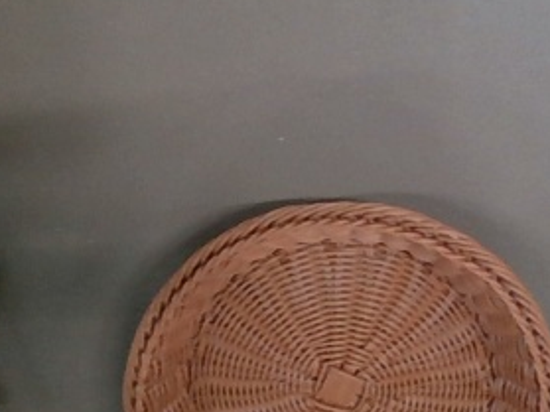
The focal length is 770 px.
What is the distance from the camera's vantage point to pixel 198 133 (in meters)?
0.518

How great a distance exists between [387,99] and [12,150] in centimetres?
25.7

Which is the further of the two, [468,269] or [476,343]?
[476,343]

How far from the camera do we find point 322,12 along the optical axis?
49.3 cm

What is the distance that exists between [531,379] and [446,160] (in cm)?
15.6

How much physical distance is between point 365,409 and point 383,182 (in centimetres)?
16.6

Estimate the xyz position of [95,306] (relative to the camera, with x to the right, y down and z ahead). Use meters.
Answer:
(-0.129, 0.073, 0.555)

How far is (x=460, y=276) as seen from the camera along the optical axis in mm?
495

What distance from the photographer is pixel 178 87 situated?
0.512 meters

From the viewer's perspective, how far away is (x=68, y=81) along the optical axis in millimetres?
515

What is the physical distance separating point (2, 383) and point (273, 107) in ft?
0.957

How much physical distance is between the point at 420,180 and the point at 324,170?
0.216 ft

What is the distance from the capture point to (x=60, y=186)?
21.02 inches

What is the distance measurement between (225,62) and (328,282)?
0.164 metres

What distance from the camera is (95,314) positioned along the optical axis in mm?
557

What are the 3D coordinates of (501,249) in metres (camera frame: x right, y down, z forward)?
(0.158, 0.030, 0.526)

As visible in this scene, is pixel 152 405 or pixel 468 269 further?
pixel 152 405

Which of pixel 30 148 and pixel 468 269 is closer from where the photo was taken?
pixel 468 269

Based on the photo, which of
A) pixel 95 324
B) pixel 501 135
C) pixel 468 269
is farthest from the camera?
pixel 95 324

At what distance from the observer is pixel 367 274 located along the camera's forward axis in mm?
521

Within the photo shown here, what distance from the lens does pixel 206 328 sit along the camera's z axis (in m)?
0.541

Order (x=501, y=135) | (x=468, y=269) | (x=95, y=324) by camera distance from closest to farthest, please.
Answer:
(x=468, y=269) → (x=501, y=135) → (x=95, y=324)

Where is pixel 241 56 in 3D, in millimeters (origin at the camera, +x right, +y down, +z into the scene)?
(-22, -98, 504)
